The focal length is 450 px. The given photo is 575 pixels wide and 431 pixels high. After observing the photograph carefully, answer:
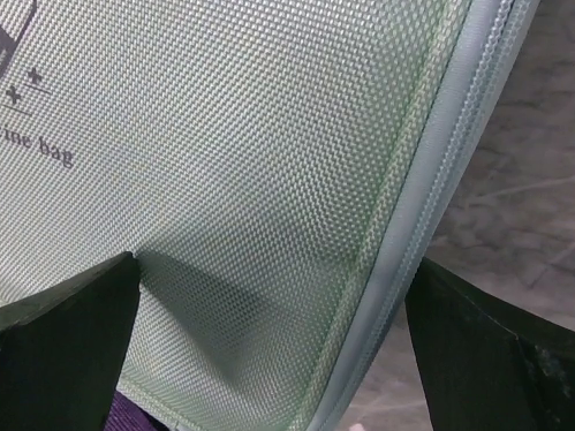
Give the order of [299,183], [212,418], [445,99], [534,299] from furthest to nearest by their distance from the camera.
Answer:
[534,299] > [212,418] > [299,183] > [445,99]

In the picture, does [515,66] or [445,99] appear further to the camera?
[515,66]

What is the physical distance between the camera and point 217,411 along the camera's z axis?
15.0cm

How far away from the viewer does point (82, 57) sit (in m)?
0.127

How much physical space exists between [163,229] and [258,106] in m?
0.050

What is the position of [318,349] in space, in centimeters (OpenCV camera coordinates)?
(0.8, 3.7, 12.4)

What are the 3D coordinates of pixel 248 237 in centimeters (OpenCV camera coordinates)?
(-1.1, 0.6, 12.4)

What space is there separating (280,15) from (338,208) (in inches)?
1.85

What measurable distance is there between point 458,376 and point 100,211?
0.113 m

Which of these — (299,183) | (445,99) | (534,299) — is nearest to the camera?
(445,99)

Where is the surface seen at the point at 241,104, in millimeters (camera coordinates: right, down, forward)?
(-12, -28, 113)

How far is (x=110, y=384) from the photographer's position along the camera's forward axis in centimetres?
12.4

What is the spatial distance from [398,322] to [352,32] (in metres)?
0.153

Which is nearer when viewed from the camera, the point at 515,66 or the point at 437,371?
the point at 437,371

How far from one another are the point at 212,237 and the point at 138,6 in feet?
0.212

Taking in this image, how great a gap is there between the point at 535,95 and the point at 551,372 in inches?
5.11

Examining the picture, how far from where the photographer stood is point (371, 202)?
0.351ft

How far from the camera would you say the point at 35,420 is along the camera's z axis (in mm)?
89

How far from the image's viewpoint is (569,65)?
0.156 m

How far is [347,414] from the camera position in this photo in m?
0.245

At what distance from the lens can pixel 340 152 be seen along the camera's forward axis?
10.7 cm

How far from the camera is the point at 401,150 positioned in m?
0.100

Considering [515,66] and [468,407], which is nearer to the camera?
[468,407]
